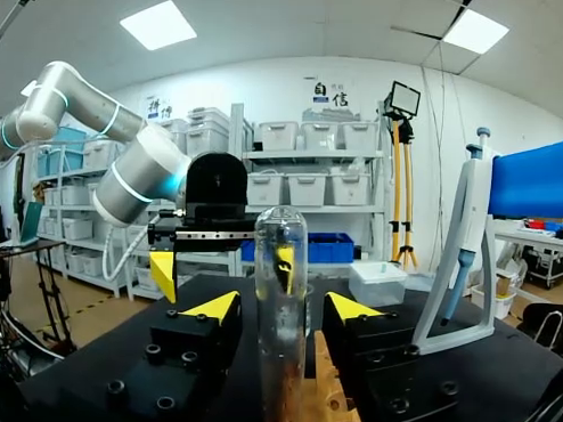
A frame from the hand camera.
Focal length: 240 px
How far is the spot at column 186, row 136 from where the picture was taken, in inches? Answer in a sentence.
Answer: The depth of the spot at column 186, row 136 is 75.4 in.
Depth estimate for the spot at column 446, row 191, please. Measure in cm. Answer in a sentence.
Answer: The spot at column 446, row 191 is at a depth of 215.0 cm.
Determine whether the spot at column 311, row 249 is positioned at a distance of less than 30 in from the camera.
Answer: no
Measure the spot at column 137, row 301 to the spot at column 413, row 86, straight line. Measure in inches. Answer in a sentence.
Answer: In the real scene, the spot at column 137, row 301 and the spot at column 413, row 86 are separated by 147.3 in, point to point.
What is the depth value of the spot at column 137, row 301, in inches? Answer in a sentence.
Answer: The spot at column 137, row 301 appears at a camera distance of 77.4 in.
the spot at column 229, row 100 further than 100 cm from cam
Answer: yes
